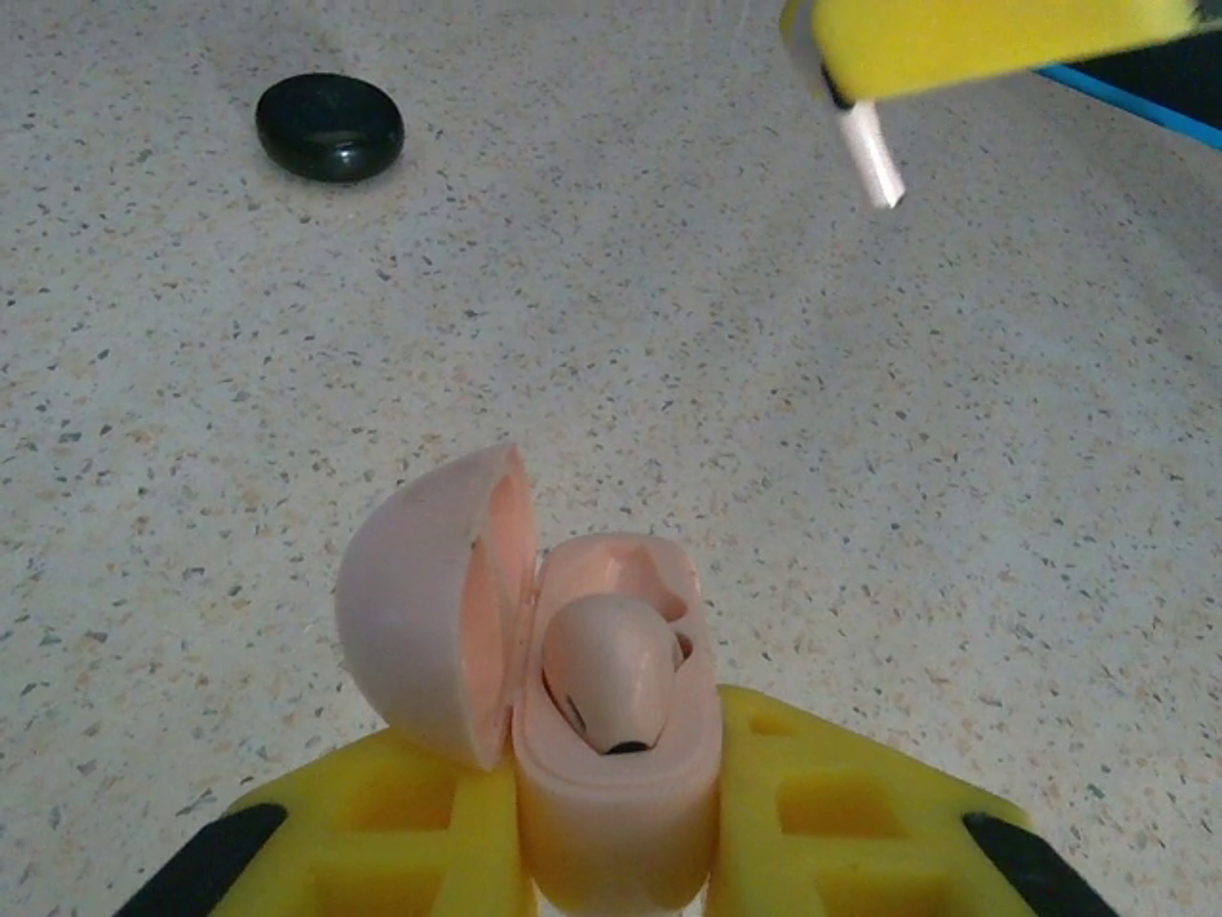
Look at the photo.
Depth estimate for the pink charging case, please.

I'd estimate 63 millimeters.

Depth estimate for the black puck, please.

I'd estimate 249 millimeters.

the black puck, width

Somewhere near 48 millimeters.

How far is it from the pink charging case at [615, 822] over to the black puck at [329, 127]?

~253 millimeters

